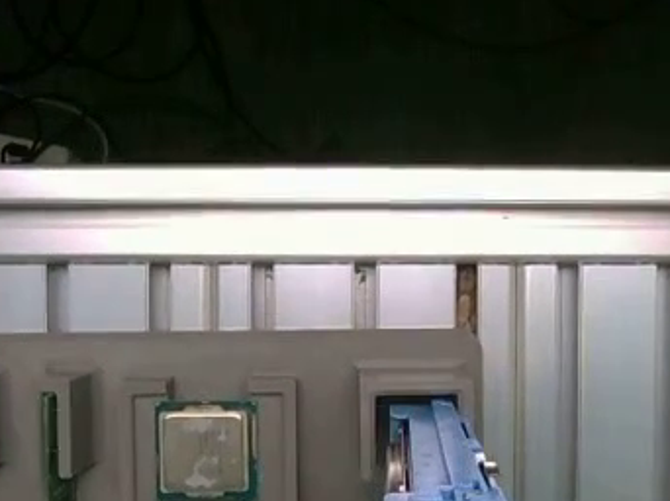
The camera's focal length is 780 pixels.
what sideways direction should the processor chip move in to be centred in the image horizontally?
right
Does the processor chip have a width smaller than 5 cm?
yes
